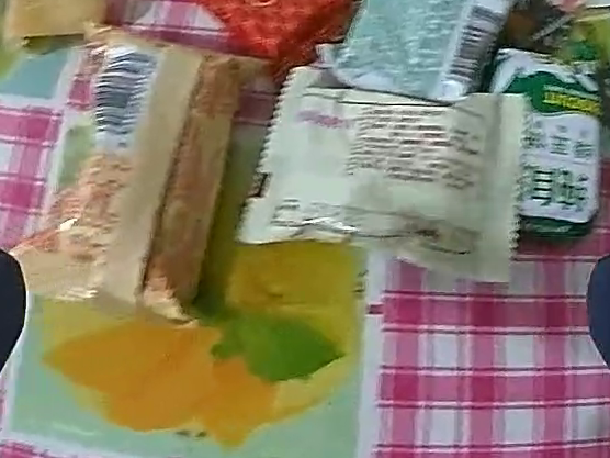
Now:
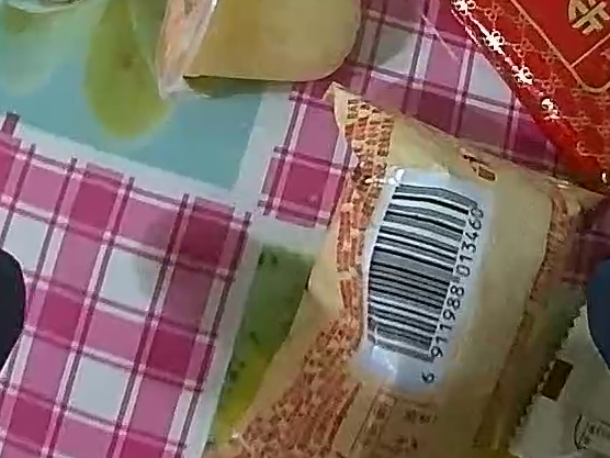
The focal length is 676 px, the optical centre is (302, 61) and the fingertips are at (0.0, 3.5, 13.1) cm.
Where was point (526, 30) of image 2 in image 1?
out of view
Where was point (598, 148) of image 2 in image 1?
[266, 36]
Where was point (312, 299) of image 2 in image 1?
[91, 143]
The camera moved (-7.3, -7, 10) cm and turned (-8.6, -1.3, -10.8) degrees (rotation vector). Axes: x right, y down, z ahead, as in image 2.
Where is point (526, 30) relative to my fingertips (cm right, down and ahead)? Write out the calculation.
In image 1: out of view, so can't triangulate
Depth ≈ 16.1 cm
Right of the camera ≈ 5.6 cm
Down from the camera ≈ -0.8 cm
Offset = (right, down, depth) - fingertips = (5.6, -0.8, 16.1) - (0.0, 3.5, 13.1) = (5.6, -4.3, 3.0) cm
Between the fingers? no
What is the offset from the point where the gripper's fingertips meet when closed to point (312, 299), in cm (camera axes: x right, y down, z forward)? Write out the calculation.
In image 1: (91, 143)
Lens distortion: small
With the camera's turn undone = (91, 143) rotated by (8.6, 1.3, 10.8) degrees = (106, 2)
Parallax in y = 2 - 299 = -297 px
Pixels from centre = 2 - 61 = -59 px
Depth = (focal length × move down - pixels from centre × move ahead) / parallax = (676 × (-7) - (-59) × 10) / (-297) = (-4732 - (-590)) / (-297) = -4142 / (-297) = 13.9 cm
Right of the camera ≈ 0.2 cm
Down from the camera ≈ 5.1 cm
Offset = (right, down, depth) - fingertips = (0.2, 5.1, 13.9) - (0.0, 3.5, 13.1) = (0.2, 1.6, 0.8) cm
Between the fingers? maybe
